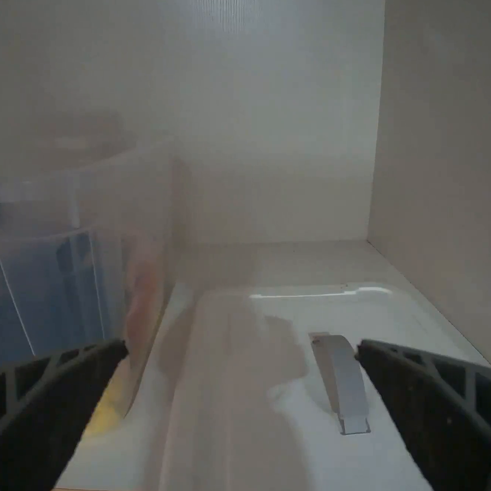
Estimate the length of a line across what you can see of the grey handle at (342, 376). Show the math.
Real size ≈ 9.7 cm
Opposite edges: (329, 334), (361, 433)
Size in pixels = √((361 − 329)² + (433 − 334)²) = 104 px
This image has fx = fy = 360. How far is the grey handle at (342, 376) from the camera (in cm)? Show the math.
Depth = focal length × real size / size in pixels = 360 × 9.7 / 104 = 33.6 cm
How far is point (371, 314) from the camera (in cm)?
45.9
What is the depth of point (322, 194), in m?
0.708
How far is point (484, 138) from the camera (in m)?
0.376
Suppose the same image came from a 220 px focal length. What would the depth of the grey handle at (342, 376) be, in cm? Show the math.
Depth = focal length × real size / size in pixels = 220 × 9.7 / 104 = 20.5 cm
